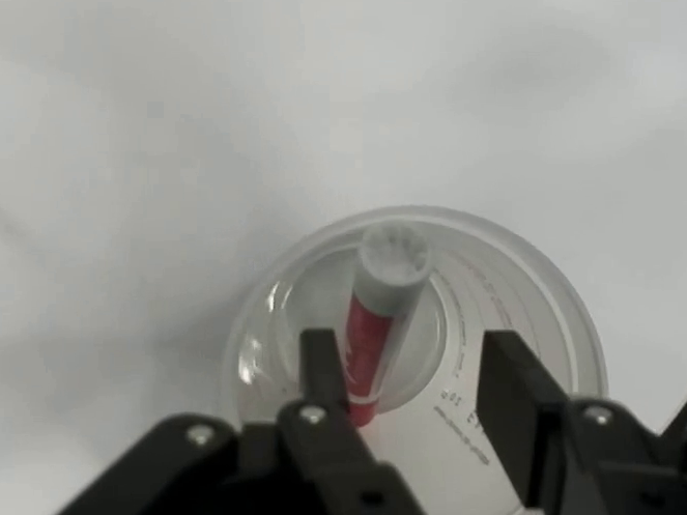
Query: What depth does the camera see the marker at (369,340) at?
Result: That's 20.4 cm.
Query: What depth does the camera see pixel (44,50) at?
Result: That's 27.3 cm.
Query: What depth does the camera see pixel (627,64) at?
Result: That's 29.5 cm.
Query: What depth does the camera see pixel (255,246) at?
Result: That's 28.6 cm.
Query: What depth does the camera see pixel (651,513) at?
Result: That's 9.7 cm.
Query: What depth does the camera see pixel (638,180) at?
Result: That's 30.0 cm.
